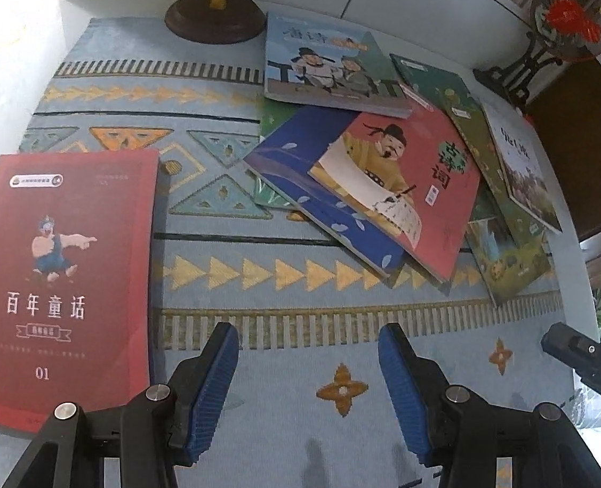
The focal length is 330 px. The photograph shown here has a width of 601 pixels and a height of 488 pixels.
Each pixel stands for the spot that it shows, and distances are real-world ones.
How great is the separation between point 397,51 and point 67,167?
0.51 meters

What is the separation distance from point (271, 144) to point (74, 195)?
7.06 inches

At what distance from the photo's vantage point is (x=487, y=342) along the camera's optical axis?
0.30m

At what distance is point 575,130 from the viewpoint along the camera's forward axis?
1.588 feet

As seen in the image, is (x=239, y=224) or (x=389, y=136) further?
(x=389, y=136)

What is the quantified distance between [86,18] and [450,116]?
52.9 centimetres

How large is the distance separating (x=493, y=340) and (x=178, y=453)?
347 millimetres

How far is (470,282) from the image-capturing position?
1.061 ft

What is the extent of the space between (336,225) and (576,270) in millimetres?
473

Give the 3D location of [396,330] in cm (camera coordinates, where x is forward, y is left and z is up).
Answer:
(11.2, -3.4, -3.1)

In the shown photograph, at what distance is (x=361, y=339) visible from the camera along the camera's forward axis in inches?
10.29

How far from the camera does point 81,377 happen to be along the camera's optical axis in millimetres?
171

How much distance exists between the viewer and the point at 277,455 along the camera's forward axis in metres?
0.20

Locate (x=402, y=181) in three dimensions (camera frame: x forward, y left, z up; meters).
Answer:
(0.316, -0.103, 0.063)

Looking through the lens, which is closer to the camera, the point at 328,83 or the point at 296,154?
the point at 296,154

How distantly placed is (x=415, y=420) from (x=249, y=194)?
23.6 cm

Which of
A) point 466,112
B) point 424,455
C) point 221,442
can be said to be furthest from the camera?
point 466,112

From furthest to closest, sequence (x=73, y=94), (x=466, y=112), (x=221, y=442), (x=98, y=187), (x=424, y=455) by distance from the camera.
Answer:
(x=466, y=112) > (x=73, y=94) > (x=98, y=187) > (x=221, y=442) > (x=424, y=455)

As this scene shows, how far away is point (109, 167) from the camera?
0.23 m

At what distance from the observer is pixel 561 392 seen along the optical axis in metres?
0.31

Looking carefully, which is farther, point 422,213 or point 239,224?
point 422,213

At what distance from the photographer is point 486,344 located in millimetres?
300

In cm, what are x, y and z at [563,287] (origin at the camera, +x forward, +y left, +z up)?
(38.5, -40.8, -6.8)
